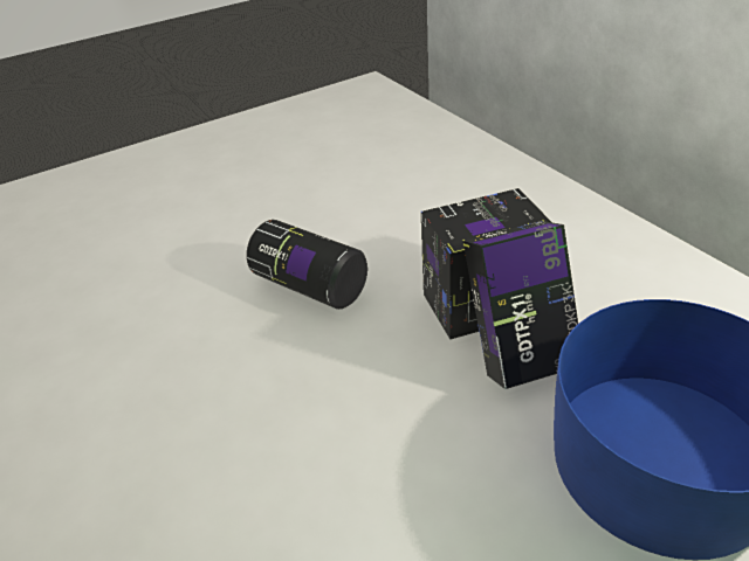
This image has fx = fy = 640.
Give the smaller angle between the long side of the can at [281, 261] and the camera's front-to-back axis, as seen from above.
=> 52°
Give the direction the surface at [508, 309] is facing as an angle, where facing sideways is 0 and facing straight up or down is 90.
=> 28°
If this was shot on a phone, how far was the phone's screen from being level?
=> 51°
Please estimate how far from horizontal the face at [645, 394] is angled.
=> 0°
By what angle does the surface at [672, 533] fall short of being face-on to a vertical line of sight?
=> 85°
